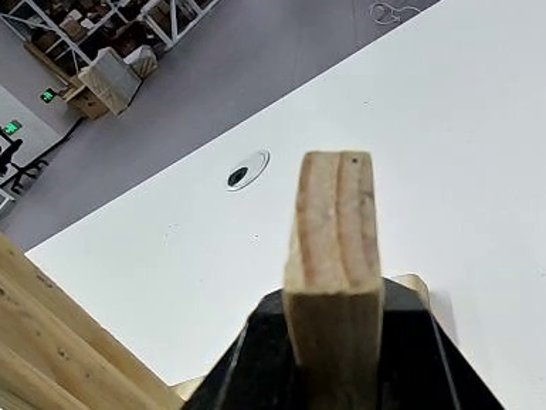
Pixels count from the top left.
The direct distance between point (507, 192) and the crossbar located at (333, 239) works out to 20.7 cm.
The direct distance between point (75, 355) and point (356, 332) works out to 12.7 cm.
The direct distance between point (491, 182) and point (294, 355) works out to 22.2 cm.
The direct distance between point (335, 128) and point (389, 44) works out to 11.9 cm.
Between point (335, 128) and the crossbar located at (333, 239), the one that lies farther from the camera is point (335, 128).
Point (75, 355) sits 15.2 cm from the camera.
